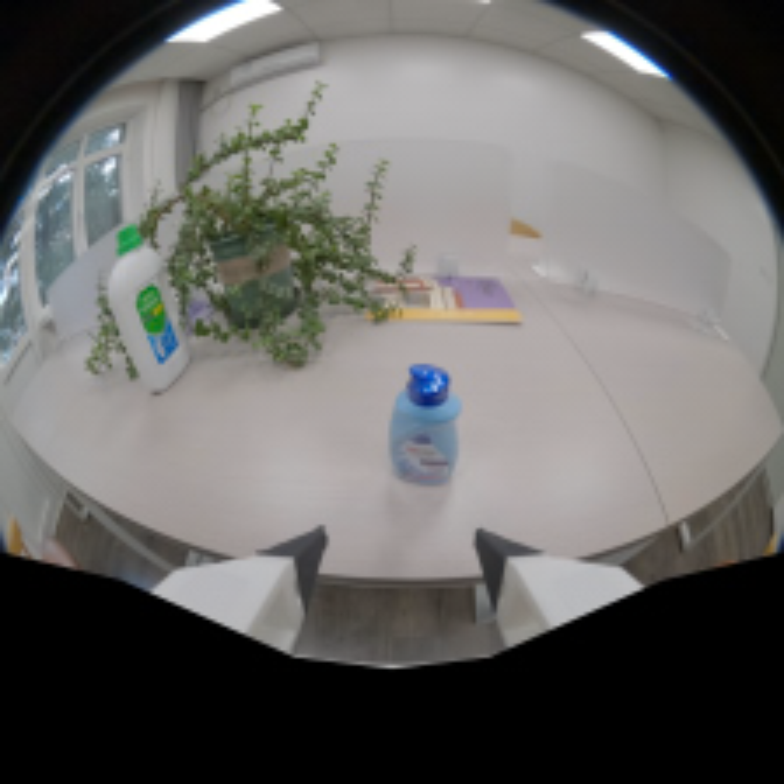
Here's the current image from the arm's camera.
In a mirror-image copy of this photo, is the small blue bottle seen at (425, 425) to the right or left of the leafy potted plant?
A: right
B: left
B
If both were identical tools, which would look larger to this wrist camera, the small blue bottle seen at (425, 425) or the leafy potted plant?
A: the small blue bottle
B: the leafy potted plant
A
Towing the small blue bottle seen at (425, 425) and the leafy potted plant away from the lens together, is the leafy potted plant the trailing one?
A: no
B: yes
A
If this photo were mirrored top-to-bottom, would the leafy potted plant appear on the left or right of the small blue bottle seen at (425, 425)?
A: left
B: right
A
